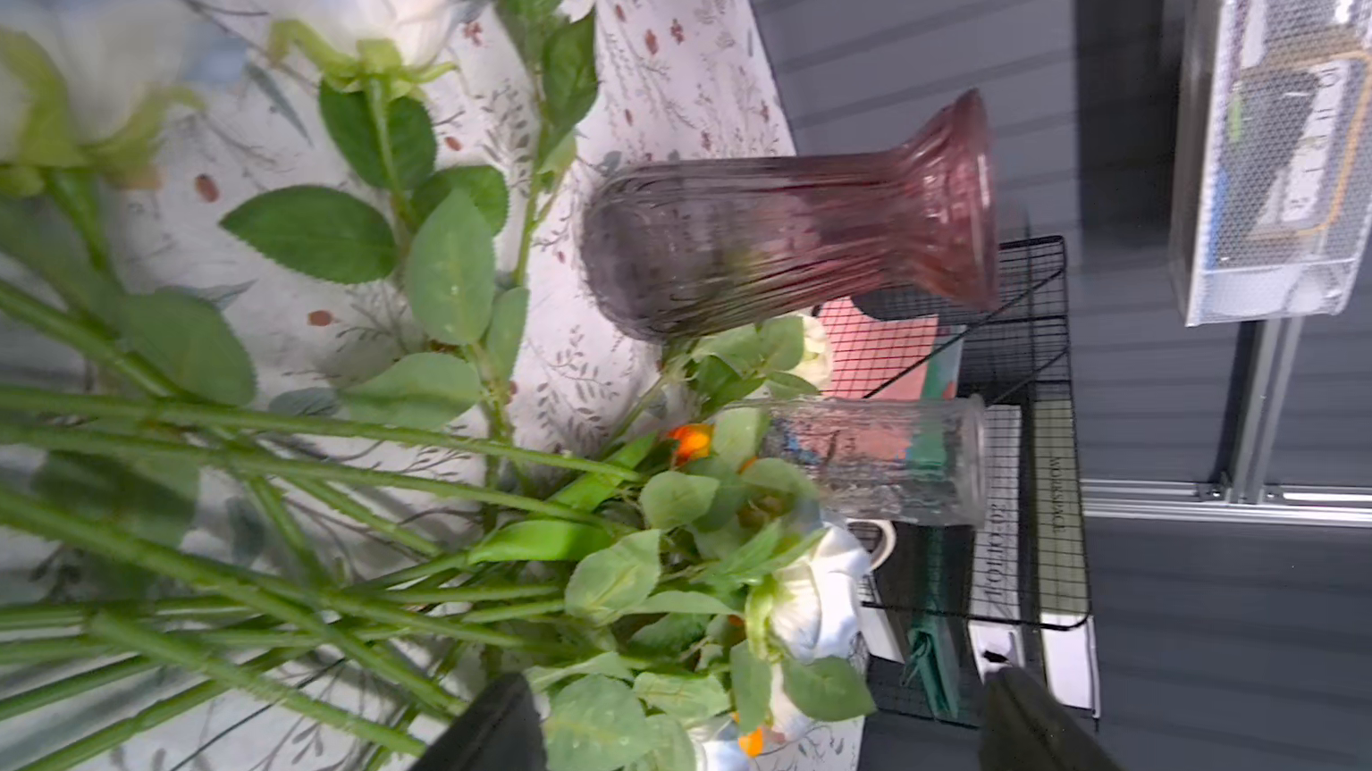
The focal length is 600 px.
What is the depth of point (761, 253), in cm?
30.9
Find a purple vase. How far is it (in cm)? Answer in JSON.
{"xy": [722, 241], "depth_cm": 31.3}
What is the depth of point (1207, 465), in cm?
77.4
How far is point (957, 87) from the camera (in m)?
0.591
